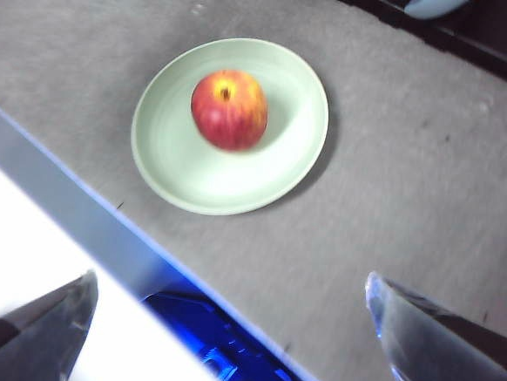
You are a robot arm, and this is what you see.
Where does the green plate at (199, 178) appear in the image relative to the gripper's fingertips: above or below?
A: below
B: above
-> B
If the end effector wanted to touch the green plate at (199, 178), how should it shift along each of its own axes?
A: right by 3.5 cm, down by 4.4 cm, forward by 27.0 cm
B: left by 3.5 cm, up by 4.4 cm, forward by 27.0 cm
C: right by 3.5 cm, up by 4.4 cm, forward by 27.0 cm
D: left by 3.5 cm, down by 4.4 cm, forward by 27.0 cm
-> D
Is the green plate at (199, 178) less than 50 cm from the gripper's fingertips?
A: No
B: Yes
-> B
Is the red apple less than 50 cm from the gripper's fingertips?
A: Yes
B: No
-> A
